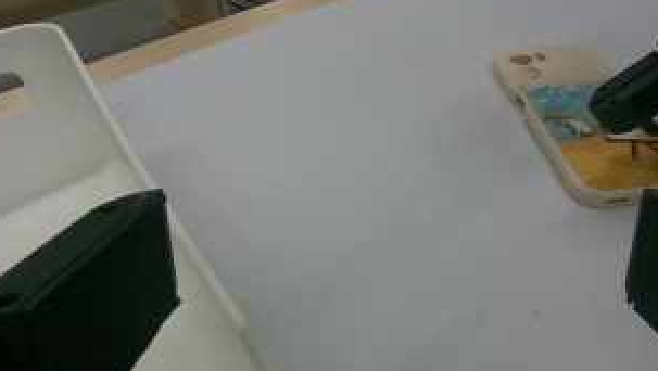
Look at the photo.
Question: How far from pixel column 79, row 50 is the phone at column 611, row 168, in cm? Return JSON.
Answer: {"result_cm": 222.3}

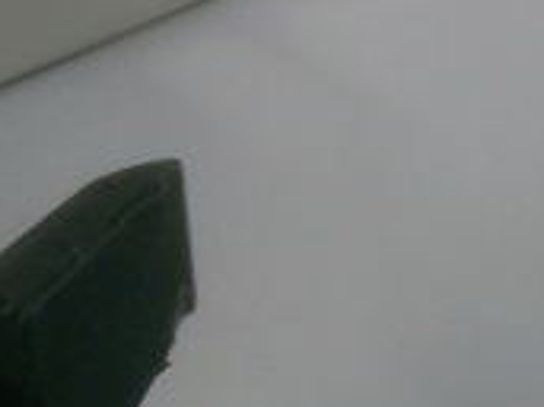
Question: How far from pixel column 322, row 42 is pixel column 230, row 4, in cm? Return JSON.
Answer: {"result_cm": 7.6}

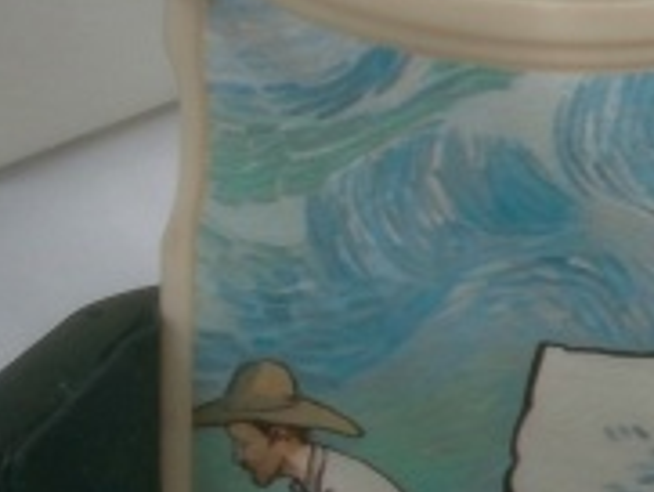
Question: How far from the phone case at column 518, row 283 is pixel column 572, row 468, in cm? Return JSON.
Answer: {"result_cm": 1.8}

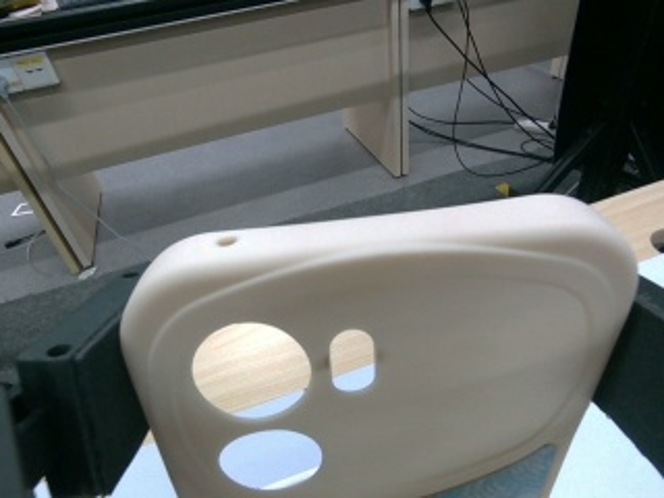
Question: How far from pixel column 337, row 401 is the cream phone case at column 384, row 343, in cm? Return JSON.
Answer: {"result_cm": 1.4}

